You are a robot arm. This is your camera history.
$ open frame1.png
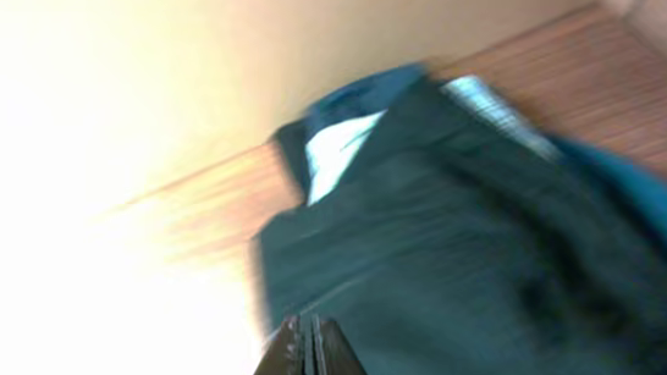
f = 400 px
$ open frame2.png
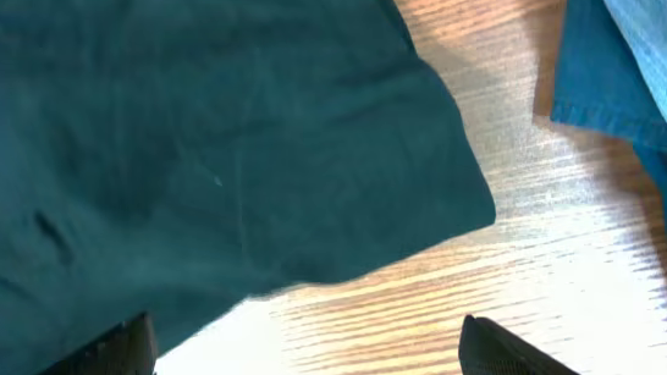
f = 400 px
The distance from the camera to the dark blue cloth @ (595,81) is 19.1 cm.
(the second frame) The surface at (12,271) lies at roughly 23.9 cm from the camera.
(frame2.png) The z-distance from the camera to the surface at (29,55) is 21.9 cm.
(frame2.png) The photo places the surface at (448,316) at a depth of 23.2 cm.
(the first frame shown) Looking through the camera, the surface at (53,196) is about 45.3 cm away.
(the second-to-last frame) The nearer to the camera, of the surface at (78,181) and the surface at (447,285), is the surface at (447,285).
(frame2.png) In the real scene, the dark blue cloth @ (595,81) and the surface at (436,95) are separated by 7.2 cm, point to point.
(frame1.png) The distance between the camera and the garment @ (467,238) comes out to 27.7 cm.
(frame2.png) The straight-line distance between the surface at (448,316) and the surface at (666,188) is 12.8 cm.
